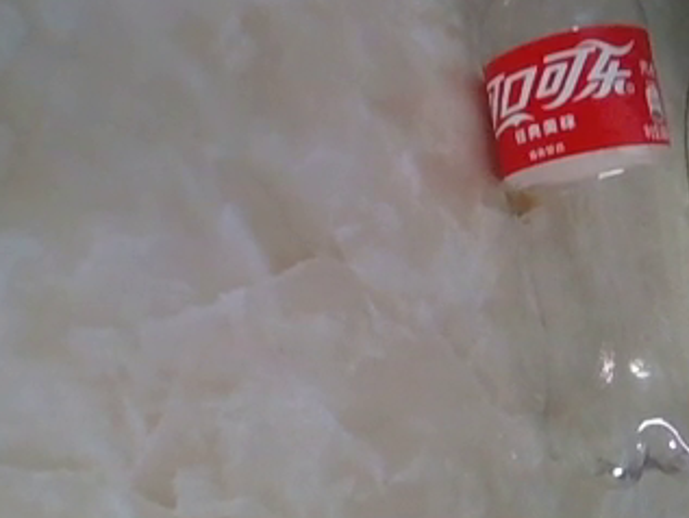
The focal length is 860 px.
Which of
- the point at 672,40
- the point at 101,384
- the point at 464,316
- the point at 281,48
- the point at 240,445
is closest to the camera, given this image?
the point at 101,384

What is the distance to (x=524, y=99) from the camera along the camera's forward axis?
1.081 feet

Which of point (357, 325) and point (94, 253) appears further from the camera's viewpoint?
point (357, 325)

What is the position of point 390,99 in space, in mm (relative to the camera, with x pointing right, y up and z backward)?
(16, 58, -312)

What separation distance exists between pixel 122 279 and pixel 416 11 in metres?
0.174

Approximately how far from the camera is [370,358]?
281 millimetres

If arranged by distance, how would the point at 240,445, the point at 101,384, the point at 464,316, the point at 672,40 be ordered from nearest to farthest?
the point at 101,384, the point at 240,445, the point at 464,316, the point at 672,40

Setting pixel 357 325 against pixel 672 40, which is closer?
pixel 357 325

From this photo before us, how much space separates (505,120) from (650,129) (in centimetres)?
5.3

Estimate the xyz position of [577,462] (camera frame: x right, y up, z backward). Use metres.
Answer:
(0.093, -0.082, -0.353)

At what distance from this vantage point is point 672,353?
430mm

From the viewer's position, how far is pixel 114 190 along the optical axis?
0.733ft

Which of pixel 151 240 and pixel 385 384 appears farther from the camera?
pixel 385 384

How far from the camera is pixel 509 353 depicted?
1.098ft

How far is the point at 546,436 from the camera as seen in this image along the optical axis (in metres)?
0.342

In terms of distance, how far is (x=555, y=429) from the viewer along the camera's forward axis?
347mm

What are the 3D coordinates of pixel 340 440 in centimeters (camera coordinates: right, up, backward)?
(-0.2, -5.6, -26.5)

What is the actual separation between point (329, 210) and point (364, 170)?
0.077 feet

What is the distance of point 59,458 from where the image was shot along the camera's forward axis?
0.200 meters

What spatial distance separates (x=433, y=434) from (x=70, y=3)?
0.589 feet

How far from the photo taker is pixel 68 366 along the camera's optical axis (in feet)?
0.674

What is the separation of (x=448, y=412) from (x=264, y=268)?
0.301 feet

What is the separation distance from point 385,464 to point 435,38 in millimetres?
166
